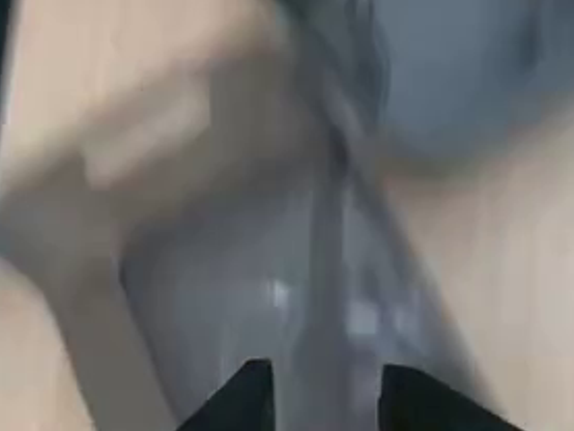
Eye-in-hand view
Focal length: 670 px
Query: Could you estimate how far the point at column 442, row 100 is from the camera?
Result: 294 mm
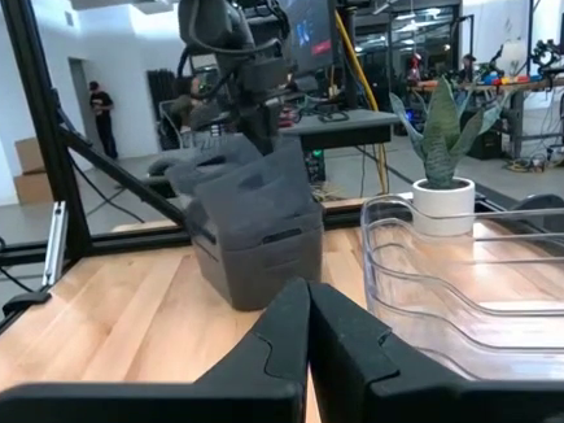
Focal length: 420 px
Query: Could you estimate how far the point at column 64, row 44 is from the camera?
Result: 4862 mm
